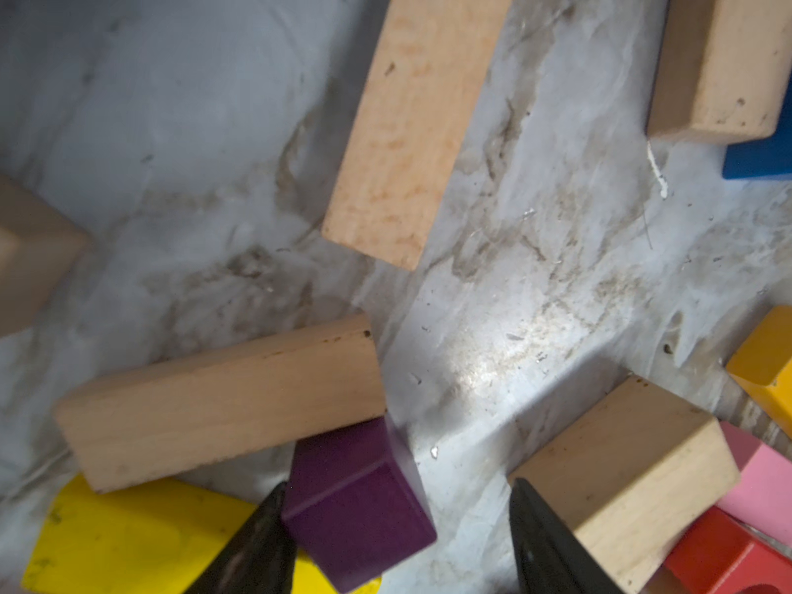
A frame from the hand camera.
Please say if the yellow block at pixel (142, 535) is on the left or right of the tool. Easy: left.
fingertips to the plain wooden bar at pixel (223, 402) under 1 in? Nope.
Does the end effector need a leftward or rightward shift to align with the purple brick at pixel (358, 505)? The purple brick at pixel (358, 505)? left.
